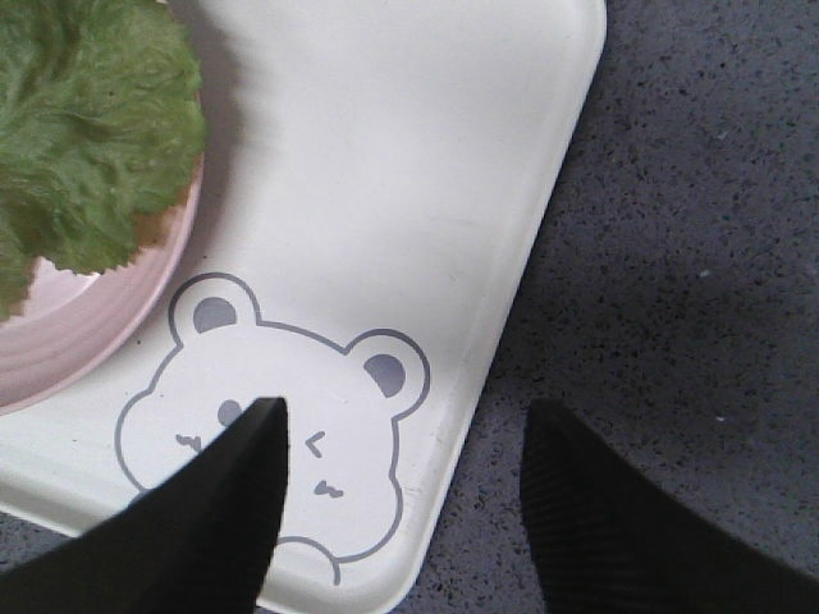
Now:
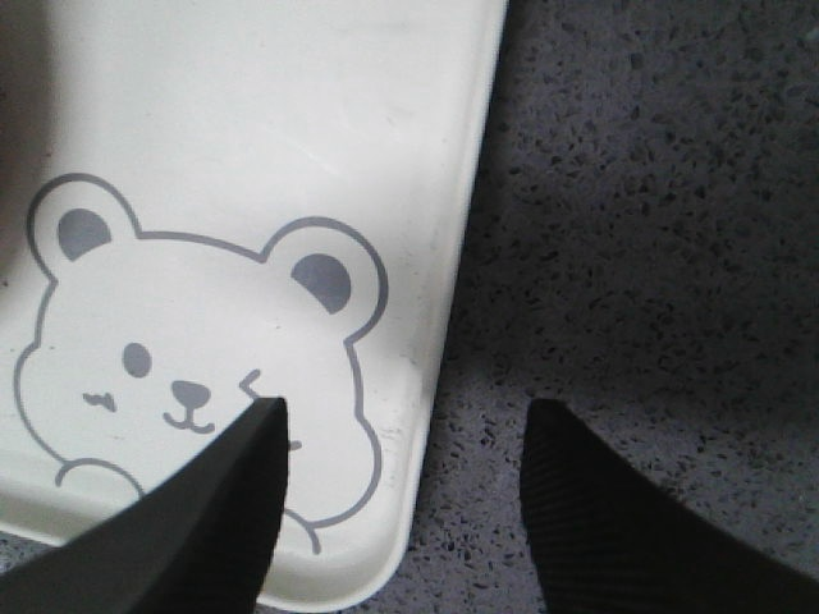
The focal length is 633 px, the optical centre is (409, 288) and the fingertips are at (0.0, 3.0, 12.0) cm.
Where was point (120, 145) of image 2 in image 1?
[262, 260]
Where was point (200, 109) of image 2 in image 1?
[325, 247]
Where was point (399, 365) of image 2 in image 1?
[428, 441]
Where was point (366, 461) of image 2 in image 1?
[390, 511]
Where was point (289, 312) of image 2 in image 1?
[356, 393]
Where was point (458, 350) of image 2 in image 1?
[471, 435]
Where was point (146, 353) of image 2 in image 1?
[238, 408]
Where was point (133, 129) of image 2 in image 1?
[274, 252]
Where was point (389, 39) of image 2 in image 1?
[460, 228]
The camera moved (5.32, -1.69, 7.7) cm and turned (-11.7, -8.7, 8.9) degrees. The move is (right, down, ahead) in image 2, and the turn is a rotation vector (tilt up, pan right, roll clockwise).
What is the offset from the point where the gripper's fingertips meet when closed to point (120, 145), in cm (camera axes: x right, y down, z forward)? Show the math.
Match in image 1: (262, 260)
Lens distortion: small
Corrected for the turn = (262, 260) rotated by (11.7, 8.7, -8.9) degrees = (345, 146)
Shift in x = 345 − 120 = 225 px
Pixels from centre = 345 − 409 = -64 px
Depth = (focal length × move right − pixels from centre × move ahead) / shift = (633 × 5.32 − (-64) × 7.7) / 225 = (3367.56 − (-492.8)) / 225 = 3860.36 / 225 = 17.2 cm
Right of the camera = (x − centre x) × depth / focal length = (120 − 409) × 17.2 / 633 = -7.9 cm
Down from the camera = (y − centre y) × depth / focal length = (145 − 288) × 17.2 / 633 = -3.9 cm
From the fingertips = (right, down, depth) − fingertips = (-7.9, -3.9, 17.2) − (0.0, 3.0, 12.0) = (-7.9, -6.9, 5.2) cm
Between the fingers? no
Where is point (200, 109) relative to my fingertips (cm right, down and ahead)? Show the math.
Match in image 1: (325, 247)
Lens distortion: small
Corrected for the turn = (325, 247) rotated by (11.7, 8.7, -8.9) degrees = (405, 121)
Shift in x = 405 − 200 = 205 px
Pixels from centre = 405 − 409 = -4 px
Depth = (focal length × move right − pixels from centre × move ahead) / shift = (633 × 5.32 − (-4) × 7.7) / 205 = (3367.56 − (-30.8)) / 205 = 3398.36 / 205 = 16.6 cm
Right of the camera = (x − centre x) × depth / focal length = (200 − 409) × 16.6 / 633 = -5.5 cm
Down from the camera = (y − centre y) × depth / focal length = (109 − 288) × 16.6 / 633 = -4.7 cm
From the fingertips = (right, down, depth) − fingertips = (-5.5, -4.7, 16.6) − (0.0, 3.0, 12.0) = (-5.5, -7.7, 4.6) cm
Between the fingers? no
